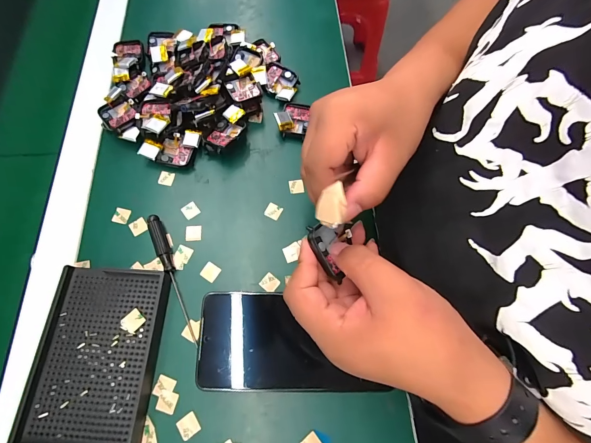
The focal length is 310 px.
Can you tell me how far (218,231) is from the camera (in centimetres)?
30.7

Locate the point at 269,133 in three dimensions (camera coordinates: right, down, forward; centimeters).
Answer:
(-3.2, -10.5, 35.7)

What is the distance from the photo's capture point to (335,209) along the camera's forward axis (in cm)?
18.3

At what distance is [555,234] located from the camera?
0.605 feet

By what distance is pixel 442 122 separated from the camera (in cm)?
25.9

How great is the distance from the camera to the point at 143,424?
0.810 ft

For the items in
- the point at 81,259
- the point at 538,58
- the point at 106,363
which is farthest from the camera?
the point at 81,259

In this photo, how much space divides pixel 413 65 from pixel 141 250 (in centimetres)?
30.3

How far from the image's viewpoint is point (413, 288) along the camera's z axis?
191 mm

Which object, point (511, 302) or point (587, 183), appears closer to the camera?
point (587, 183)

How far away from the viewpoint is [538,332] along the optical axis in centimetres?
19.0

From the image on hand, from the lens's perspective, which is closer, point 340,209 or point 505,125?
point 340,209

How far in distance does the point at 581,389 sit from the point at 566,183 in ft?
0.35

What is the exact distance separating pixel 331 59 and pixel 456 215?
28.9cm

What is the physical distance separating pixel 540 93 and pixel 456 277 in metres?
0.13

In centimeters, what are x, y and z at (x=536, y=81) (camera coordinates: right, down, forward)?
(14.5, -8.6, 19.5)

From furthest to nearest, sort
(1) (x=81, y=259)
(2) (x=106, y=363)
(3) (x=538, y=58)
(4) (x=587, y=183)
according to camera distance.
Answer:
1. (1) (x=81, y=259)
2. (2) (x=106, y=363)
3. (3) (x=538, y=58)
4. (4) (x=587, y=183)

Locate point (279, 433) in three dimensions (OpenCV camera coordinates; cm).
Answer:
(-1.4, 17.2, 25.6)

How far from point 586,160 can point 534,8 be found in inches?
4.40

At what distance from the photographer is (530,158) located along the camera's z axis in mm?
200

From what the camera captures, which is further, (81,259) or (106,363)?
(81,259)

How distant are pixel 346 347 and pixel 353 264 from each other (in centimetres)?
5.1

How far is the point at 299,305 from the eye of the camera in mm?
202
